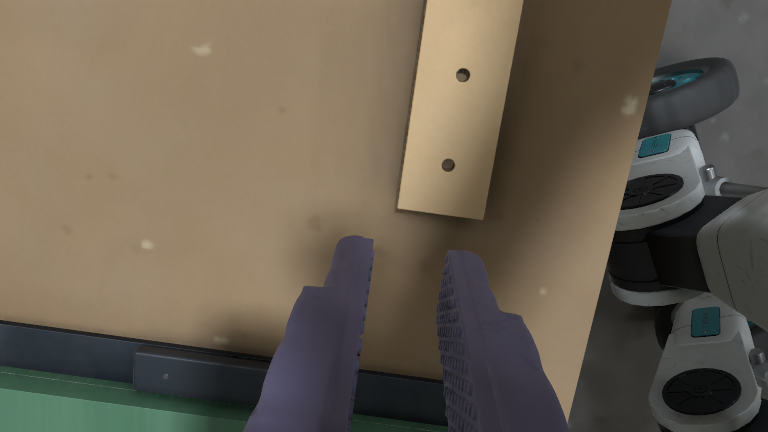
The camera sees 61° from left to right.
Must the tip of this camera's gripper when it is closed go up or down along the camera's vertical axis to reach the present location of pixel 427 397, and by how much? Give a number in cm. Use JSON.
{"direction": "down", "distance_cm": 6.7}

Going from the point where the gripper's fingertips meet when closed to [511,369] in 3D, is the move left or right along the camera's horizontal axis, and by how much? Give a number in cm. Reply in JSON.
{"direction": "right", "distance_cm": 1.9}

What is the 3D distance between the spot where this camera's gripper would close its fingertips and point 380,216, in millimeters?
85

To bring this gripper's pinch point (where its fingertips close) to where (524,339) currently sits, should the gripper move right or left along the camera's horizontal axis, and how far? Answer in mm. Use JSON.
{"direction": "right", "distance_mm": 25}

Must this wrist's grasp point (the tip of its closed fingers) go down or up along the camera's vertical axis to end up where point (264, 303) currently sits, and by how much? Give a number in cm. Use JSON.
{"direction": "down", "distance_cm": 2.1}

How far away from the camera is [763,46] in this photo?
1041 mm

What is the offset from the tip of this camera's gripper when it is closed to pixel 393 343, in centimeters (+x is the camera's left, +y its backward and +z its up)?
(0.2, -10.0, -4.1)

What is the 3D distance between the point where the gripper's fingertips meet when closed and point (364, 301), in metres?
0.052

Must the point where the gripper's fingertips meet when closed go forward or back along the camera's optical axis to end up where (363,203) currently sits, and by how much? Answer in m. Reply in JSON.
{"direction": "forward", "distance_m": 0.081}

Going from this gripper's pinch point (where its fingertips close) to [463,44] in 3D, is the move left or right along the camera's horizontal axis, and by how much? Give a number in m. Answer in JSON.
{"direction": "right", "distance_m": 0.024}

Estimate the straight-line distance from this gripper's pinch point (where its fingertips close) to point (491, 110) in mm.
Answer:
85

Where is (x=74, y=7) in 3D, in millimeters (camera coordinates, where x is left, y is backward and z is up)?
(128, -269, 87)

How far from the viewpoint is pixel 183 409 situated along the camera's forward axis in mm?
300

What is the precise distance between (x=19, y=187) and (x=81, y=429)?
0.115m

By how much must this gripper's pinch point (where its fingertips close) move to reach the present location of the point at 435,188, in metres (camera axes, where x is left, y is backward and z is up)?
(-0.014, -0.057, 0.031)

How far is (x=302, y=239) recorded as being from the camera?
0.294 m

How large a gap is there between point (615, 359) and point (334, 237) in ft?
3.459

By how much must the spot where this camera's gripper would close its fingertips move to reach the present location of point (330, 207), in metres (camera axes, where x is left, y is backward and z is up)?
(0.031, -0.082, 0.024)

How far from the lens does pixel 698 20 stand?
1034 mm

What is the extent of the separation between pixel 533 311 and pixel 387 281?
2.72 inches
